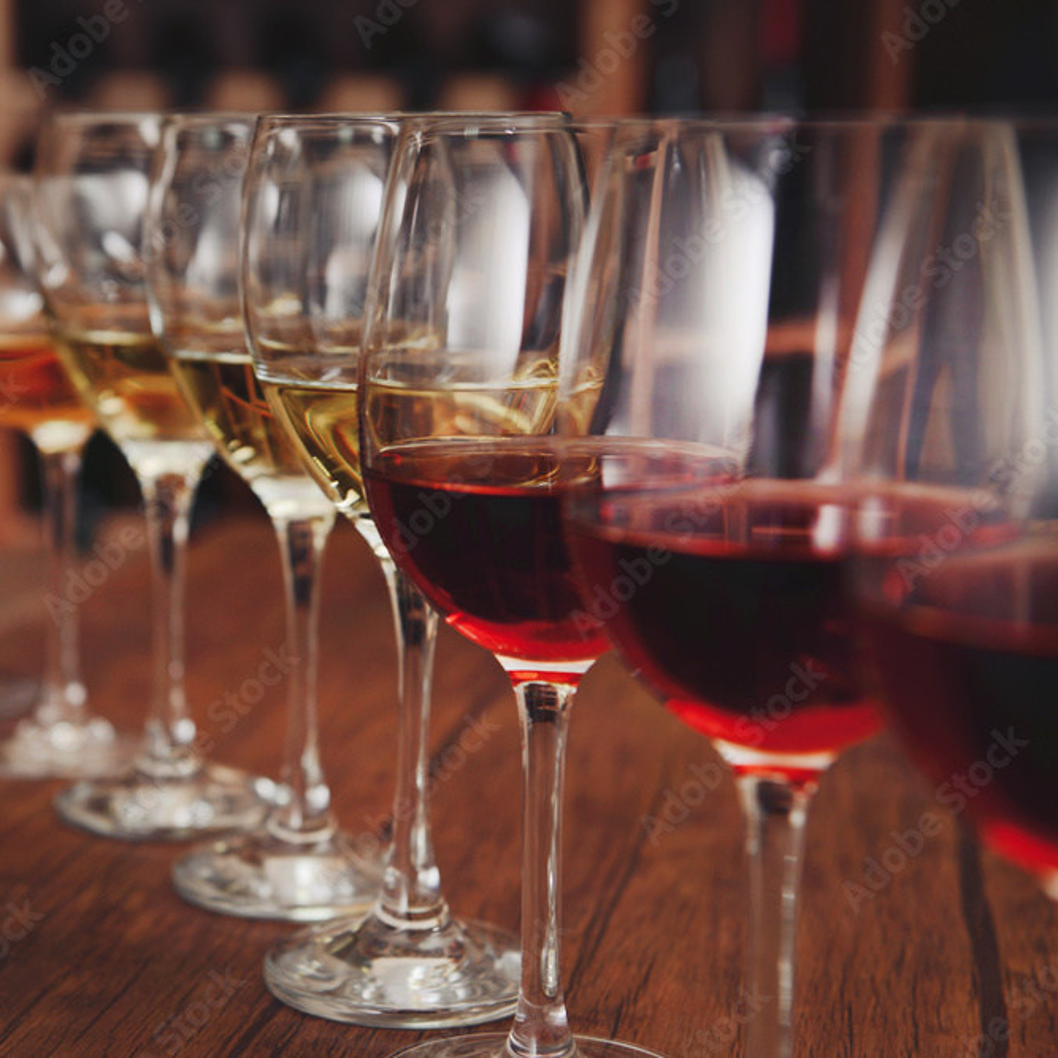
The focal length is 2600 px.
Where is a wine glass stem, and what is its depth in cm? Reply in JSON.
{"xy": [411, 770], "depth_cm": 61.7}
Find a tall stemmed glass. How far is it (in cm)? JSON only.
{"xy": [316, 413], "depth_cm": 60.0}
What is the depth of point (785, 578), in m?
0.474
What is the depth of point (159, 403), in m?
0.722
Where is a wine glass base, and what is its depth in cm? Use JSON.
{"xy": [398, 973], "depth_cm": 60.2}
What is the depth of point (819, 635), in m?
0.476
